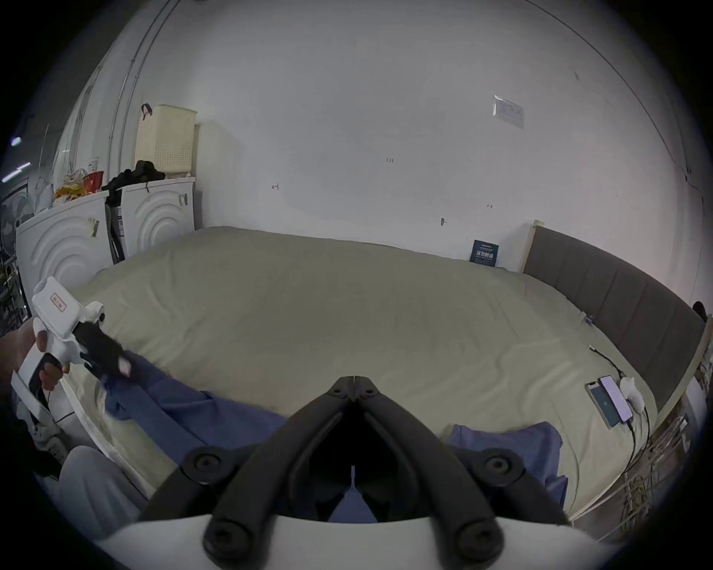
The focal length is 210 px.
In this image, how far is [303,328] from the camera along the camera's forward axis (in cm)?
39.0

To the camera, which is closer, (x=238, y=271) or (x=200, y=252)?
(x=238, y=271)

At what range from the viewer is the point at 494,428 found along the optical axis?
22.0cm

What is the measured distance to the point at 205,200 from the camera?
1.168 metres

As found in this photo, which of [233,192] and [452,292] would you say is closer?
[452,292]

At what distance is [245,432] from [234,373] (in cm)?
10.7

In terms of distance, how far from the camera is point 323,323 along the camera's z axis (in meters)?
0.417

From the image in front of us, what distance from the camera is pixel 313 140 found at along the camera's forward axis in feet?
3.196

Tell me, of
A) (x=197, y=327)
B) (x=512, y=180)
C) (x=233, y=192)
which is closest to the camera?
(x=197, y=327)

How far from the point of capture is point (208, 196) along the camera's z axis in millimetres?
1156

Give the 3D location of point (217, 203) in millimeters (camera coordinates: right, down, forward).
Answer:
(-947, -556, 1173)

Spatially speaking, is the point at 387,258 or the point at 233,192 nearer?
the point at 387,258

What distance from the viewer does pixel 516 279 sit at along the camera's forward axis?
0.841 meters

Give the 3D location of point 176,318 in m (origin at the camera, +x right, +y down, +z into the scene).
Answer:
(-0.386, 0.070, 0.343)

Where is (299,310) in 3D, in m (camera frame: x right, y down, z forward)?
(-0.123, 0.055, 0.442)

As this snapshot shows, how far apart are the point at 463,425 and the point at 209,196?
5.592ft

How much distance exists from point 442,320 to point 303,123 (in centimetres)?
120.1

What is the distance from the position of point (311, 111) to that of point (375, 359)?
126.4 centimetres

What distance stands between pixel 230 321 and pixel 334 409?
0.385 m

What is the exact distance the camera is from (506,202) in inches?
38.02

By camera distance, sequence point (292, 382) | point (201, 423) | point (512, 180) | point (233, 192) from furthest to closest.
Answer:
point (233, 192) > point (512, 180) > point (292, 382) > point (201, 423)

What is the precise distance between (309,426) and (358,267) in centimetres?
68.2

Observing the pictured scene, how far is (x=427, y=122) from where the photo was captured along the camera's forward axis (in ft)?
2.828
